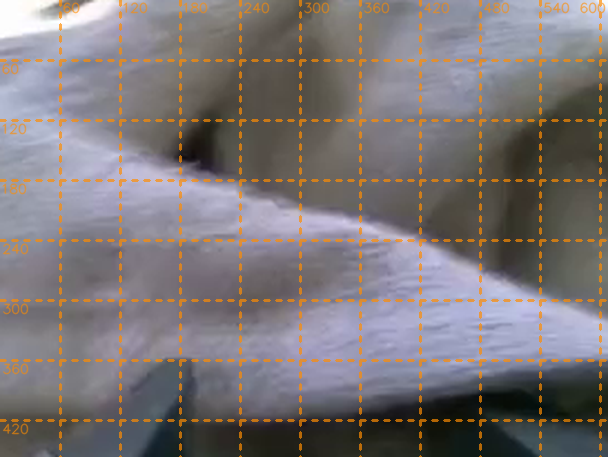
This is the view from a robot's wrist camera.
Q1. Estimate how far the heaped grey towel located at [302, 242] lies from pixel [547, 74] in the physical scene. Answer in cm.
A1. 6.4 cm

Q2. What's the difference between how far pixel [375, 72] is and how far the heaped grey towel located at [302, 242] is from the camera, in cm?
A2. 4.7 cm

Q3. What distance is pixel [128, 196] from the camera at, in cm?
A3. 11.9 cm

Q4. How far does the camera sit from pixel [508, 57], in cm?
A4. 14.1 cm

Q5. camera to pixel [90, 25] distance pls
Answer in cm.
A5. 15.5 cm

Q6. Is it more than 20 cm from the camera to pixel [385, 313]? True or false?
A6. false

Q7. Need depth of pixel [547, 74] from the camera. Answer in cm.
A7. 13.9 cm

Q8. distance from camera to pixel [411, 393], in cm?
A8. 9.0 cm

